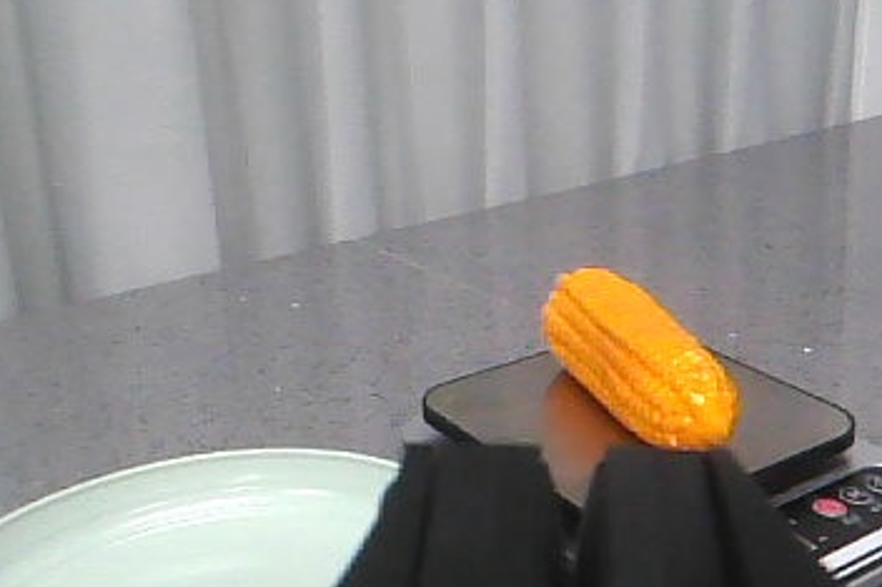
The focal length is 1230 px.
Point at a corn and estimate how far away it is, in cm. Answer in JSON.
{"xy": [622, 344], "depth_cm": 47.3}
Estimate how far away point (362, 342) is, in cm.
66.5
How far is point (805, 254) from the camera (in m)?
0.784
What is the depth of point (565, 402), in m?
0.506
